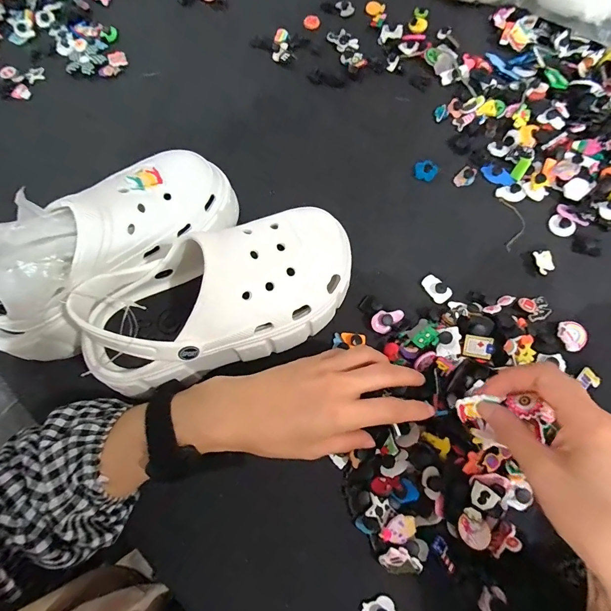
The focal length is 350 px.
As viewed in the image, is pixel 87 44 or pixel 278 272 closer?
pixel 278 272

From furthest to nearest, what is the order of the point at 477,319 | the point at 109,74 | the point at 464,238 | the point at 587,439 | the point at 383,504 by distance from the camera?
1. the point at 109,74
2. the point at 464,238
3. the point at 477,319
4. the point at 383,504
5. the point at 587,439

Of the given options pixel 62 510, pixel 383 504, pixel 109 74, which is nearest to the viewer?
pixel 62 510

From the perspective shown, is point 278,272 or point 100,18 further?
point 100,18

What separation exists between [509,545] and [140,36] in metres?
0.720

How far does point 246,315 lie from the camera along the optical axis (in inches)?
11.16

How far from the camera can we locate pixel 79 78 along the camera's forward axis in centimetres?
47.7

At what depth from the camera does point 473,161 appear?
414mm

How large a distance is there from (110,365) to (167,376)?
0.043m

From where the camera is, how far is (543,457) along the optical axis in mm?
226

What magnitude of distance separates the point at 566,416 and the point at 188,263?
11.88 inches

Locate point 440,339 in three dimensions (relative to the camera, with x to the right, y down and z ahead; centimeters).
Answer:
(12.3, 3.1, 32.2)

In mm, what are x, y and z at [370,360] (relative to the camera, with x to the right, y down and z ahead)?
(54, 45, 292)

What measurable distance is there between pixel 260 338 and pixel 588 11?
1.806ft

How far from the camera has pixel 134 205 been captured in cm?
29.7

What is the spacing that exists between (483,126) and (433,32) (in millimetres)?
169

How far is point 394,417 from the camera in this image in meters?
0.269

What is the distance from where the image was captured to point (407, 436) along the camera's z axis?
30.5 cm

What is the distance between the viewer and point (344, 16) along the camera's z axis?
49.2 centimetres

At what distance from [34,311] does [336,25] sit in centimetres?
51.3

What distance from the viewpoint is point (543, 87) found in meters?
0.428

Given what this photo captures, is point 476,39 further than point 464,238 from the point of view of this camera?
Yes

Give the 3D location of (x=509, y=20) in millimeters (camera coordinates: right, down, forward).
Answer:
(274, -384, 473)
